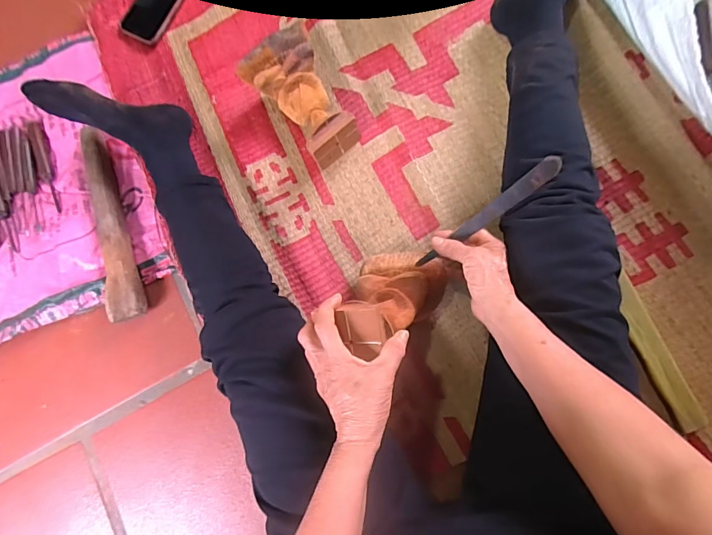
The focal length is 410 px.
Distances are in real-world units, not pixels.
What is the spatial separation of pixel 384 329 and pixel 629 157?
432 millimetres

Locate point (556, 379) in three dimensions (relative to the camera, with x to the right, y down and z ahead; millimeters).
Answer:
(178, 100, 367)

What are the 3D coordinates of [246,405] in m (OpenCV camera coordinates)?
(-0.125, 0.158, 0.471)

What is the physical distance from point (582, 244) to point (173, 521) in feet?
2.20

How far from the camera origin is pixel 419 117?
0.63m

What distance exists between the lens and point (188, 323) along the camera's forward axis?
64.9 centimetres

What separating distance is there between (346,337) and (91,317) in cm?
46.5

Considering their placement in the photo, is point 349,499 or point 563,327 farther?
point 563,327

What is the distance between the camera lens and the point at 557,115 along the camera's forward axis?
51.6cm

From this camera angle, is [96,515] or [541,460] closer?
[541,460]

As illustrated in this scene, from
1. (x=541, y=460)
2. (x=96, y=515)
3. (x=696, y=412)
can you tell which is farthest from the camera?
(x=96, y=515)

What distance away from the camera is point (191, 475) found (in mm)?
615

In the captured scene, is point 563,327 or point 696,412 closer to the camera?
point 563,327

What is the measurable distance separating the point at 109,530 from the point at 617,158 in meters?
0.92

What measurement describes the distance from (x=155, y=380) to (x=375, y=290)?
38.4 cm

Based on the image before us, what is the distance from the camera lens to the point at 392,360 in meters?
0.42

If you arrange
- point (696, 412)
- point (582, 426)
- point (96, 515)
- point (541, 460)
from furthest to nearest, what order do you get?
point (96, 515) > point (696, 412) > point (541, 460) > point (582, 426)

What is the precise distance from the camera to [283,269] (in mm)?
628

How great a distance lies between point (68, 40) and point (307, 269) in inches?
23.24

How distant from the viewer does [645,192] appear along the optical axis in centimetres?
56.7

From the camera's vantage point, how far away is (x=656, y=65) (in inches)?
22.01

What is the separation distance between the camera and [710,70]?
55.2cm

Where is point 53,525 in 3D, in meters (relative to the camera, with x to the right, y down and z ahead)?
(-0.470, 0.402, 0.642)
